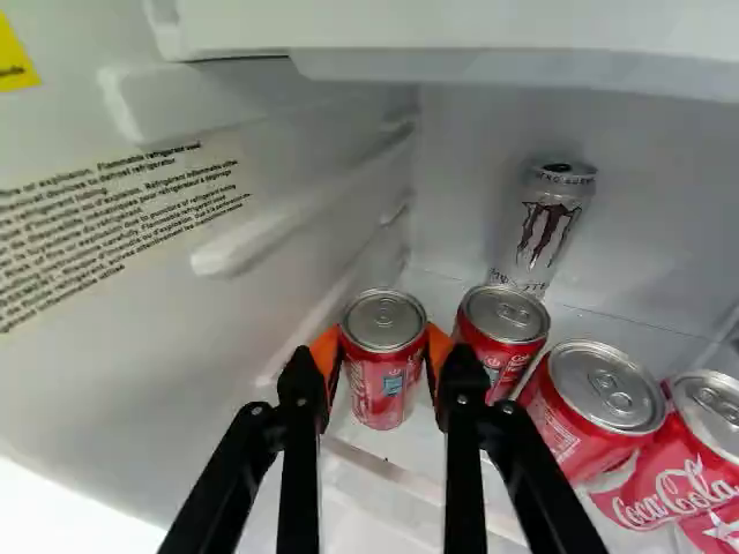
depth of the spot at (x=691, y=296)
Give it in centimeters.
approx. 28.9 cm
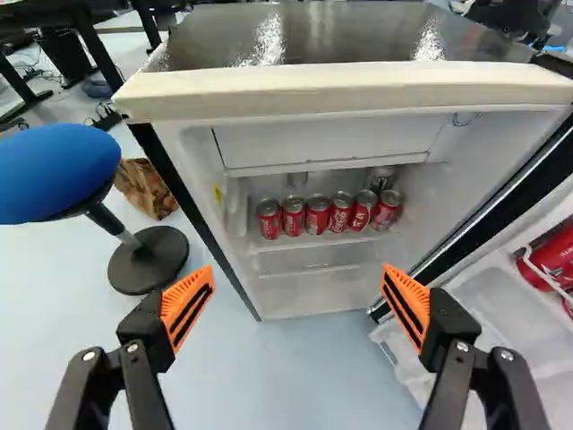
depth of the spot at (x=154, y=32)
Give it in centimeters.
approx. 167.1 cm
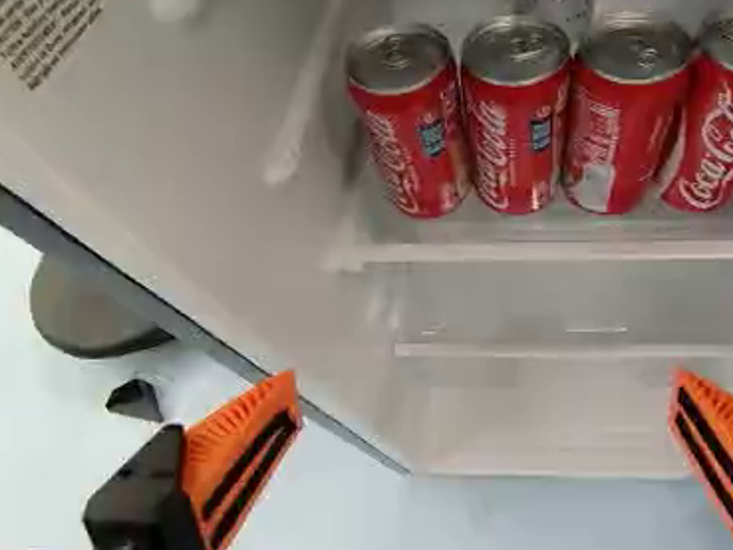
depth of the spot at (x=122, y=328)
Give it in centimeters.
approx. 74.8 cm
